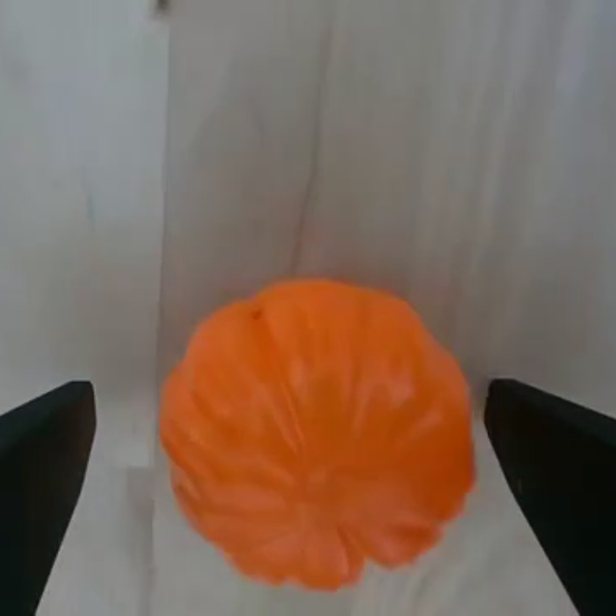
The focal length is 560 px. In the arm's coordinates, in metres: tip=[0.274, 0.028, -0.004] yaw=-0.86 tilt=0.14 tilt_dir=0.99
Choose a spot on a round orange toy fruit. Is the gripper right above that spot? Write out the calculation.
Round orange toy fruit: at (317, 426)
Where the gripper would land: (296, 410)
Gap right in the picture ≈ 0.001 m
Gap up in the picture ≈ 0.009 m, ignoring height (the point only appears below the landing spot because of the viewpoint)
Picture right, in the arm's axes = (cos(yaw), sin(yaw)) = (cos(-0.86), sin(-0.86)) = (0.652, -0.758)
Picture up, in the arm's axes = (-sin(yaw), cos(yaw)) = (0.758, 0.652)
Move = gap right × picture right + gap up × picture up = 0.001 × (0.652, -0.758) + 0.009 × (0.758, 0.652) = (0.007, 0.005) m
New position = tip + move = (0.274, 0.028) + (0.007, 0.005) = (0.281, 0.033) m
Length of the move = √(0.007² + 0.005²) = 0.009 m
Lined up (within 0.02 m)? 0.009 < 0.02, so yes
